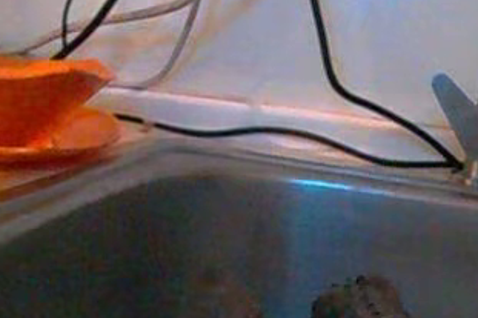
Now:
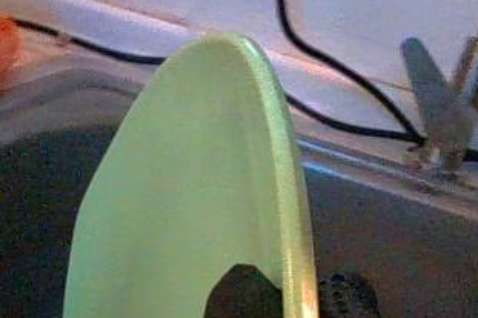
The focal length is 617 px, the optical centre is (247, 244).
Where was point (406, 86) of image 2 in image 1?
[442, 124]
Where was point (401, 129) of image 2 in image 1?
[444, 159]
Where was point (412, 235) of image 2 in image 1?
[466, 237]
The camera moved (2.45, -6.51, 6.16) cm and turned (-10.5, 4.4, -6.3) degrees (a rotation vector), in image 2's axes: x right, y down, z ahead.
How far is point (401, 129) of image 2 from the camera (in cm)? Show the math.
Match in image 1: (444, 159)
Lens distortion: small
Without the rotation = (444, 159) rotated by (10.5, -4.4, 6.3) degrees = (414, 63)
Disparity in y = 63 − 129 = -66 px
Pixels from centre = 63 − 244 = -181 px
Depth = (focal length × move down − pixels from centre × move ahead) / disparity = (617 × (-6.51) − (-181) × 6.16) / (-66) = (-4016.67 − (-1114.96)) / (-66) = -2901.71 / (-66) = 44.0 cm
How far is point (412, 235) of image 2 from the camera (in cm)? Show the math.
Match in image 1: (466, 237)
Lens distortion: small
Without the rotation = (466, 237) rotated by (10.5, -4.4, 6.3) degrees = (423, 146)
Disparity in y = 146 − 235 = -89 px
Pixels from centre = 146 − 244 = -98 px
Depth = (focal length × move down − pixels from centre × move ahead) / disparity = (617 × (-6.51) − (-98) × 6.16) / (-89) = (-4016.67 − (-603.68)) / (-89) = -3412.99 / (-89) = 38.3 cm
